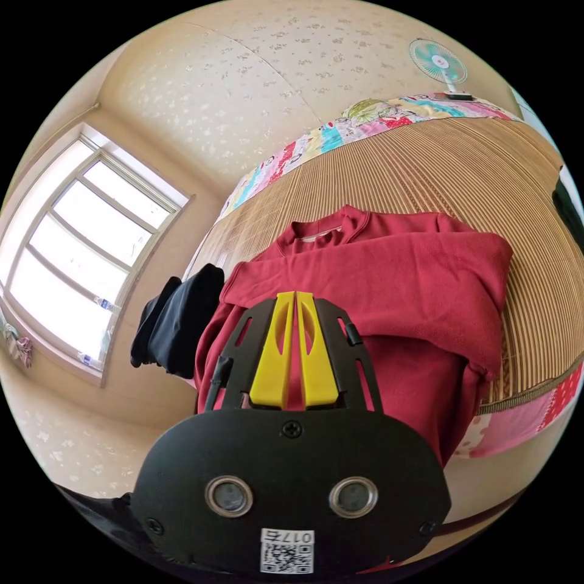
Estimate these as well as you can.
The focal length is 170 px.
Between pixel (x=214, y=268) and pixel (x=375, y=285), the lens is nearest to pixel (x=375, y=285).
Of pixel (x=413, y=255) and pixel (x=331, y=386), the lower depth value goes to pixel (x=331, y=386).
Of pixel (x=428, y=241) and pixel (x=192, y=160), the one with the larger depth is pixel (x=192, y=160).
